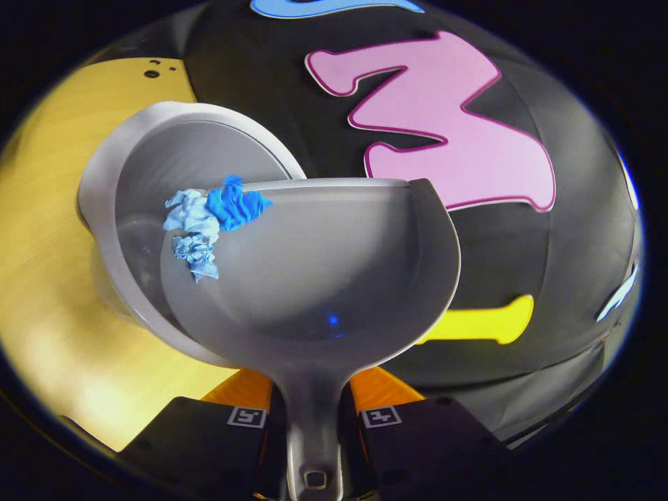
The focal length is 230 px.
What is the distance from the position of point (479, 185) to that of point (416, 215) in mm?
141

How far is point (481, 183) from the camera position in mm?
222

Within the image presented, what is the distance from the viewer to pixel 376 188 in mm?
176

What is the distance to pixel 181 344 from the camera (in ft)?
0.27

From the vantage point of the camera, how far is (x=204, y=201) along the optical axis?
155 millimetres

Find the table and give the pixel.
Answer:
(35, 278)

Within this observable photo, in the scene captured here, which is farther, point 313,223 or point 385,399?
point 313,223

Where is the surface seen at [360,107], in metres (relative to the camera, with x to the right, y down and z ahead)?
(0.039, -0.200, 0.221)

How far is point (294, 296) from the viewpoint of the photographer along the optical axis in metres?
0.15

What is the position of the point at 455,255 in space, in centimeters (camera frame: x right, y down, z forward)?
(7.8, 0.3, 12.7)

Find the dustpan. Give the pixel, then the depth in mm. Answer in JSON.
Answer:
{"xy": [335, 278], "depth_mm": 160}

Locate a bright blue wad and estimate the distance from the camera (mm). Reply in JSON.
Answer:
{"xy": [234, 204], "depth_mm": 161}

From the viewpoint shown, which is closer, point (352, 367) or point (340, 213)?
point (352, 367)

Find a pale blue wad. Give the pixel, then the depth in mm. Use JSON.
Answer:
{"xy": [191, 232], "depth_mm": 148}

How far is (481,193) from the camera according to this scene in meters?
0.23

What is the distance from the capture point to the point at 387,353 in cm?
11.0

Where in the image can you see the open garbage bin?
(140, 154)

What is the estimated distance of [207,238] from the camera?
6.10 inches

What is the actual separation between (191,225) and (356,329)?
150mm

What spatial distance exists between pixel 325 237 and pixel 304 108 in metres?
0.22

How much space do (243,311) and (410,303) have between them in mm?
120

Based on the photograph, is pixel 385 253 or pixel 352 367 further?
pixel 385 253
